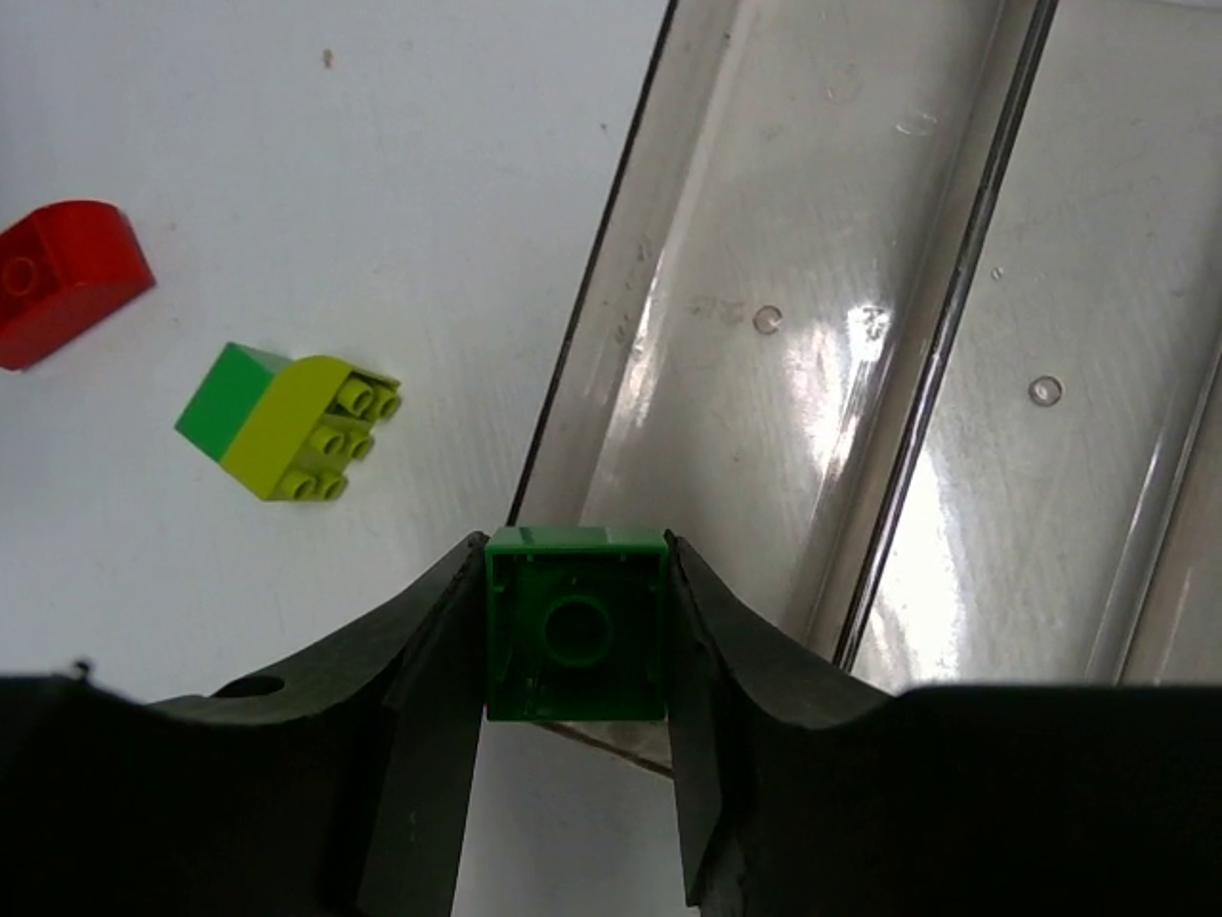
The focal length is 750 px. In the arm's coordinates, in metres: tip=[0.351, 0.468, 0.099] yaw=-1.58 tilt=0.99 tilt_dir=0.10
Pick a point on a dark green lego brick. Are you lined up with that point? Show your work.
Dark green lego brick: at (577, 646)
Where the gripper would land, going straight down: (579, 553)
Offset right in the image ≈ 0.002 m
Offset up in the image ≈ -0.017 m
Image right, in the arm's axes = (cos(yaw), sin(yaw)) = (cos(-1.58), sin(-1.58)) = (-0.009, -1.000)
Image up, in the arm's axes = (-sin(yaw), cos(yaw)) = (1.000, -0.009)
Move = offset right × image right + offset up × image up = 0.002 × (-0.009, -1.000) + (-0.017) × (1.000, -0.009) = (-0.017, -0.002) m
Target = tip + move = (0.351, 0.468) + (-0.017, -0.002) = (0.334, 0.466) m
Length of the move = √((-0.017)² + (-0.002)²) = 0.017 m
Lined up (within 0.02 m)? 0.017 < 0.02, so yes
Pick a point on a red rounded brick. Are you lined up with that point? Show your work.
Red rounded brick: at (67, 279)
Where the gripper would land, going straight down: (579, 553)
Offset right in the image ≈ -0.184 m
Offset up in the image ≈ 0.084 m
Image right, in the arm's axes = (cos(yaw), sin(yaw)) = (cos(-1.58), sin(-1.58)) = (-0.009, -1.000)
Image up, in the arm's axes = (-sin(yaw), cos(yaw)) = (1.000, -0.009)
Move = offset right × image right + offset up × image up = -0.184 × (-0.009, -1.000) + 0.084 × (1.000, -0.009) = (0.086, 0.183) m
Target = tip + move = (0.351, 0.468) + (0.086, 0.183) = (0.437, 0.651) m
Length of the move = √(0.086² + 0.183²) = 0.202 m
Lined up (within 0.02 m)? 0.202 ≥ 0.02, so no
